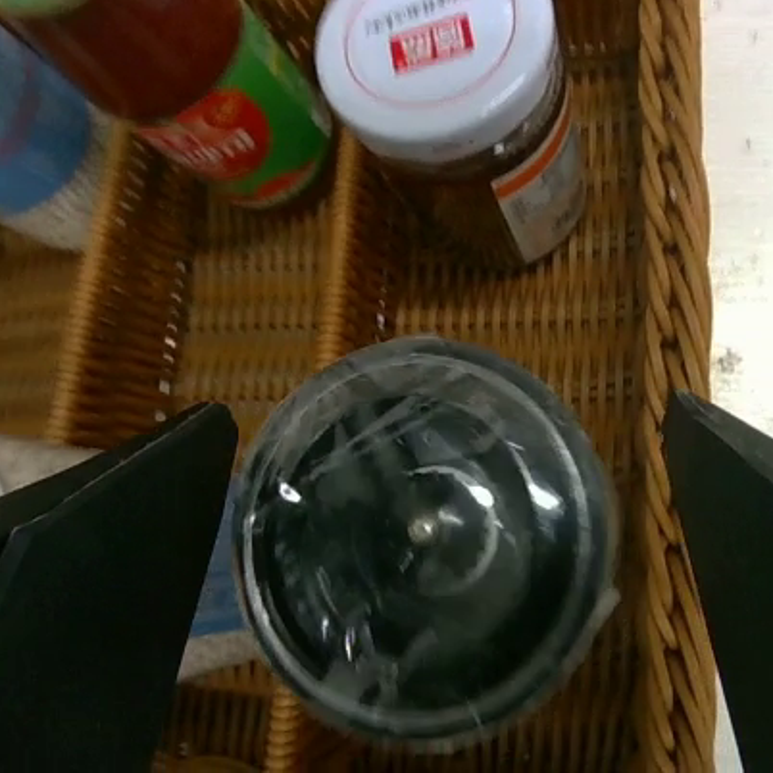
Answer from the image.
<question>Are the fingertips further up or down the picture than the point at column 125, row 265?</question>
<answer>down</answer>
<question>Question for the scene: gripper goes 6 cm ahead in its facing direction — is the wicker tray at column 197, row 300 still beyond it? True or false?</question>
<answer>true</answer>
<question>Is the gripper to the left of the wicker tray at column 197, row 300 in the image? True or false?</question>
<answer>false</answer>
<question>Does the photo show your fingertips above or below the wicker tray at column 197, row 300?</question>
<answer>below</answer>
